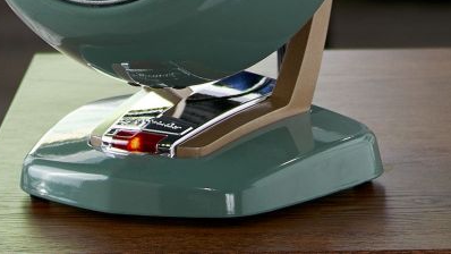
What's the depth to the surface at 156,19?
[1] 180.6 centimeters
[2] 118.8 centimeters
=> 2
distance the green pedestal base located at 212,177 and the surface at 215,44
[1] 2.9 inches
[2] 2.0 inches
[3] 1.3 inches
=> 1
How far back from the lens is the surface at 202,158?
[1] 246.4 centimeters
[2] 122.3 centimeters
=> 2
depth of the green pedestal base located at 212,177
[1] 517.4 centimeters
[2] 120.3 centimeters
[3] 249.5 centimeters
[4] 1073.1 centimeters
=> 2
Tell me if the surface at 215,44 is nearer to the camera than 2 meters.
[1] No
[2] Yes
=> 2
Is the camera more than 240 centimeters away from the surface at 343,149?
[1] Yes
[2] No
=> 2
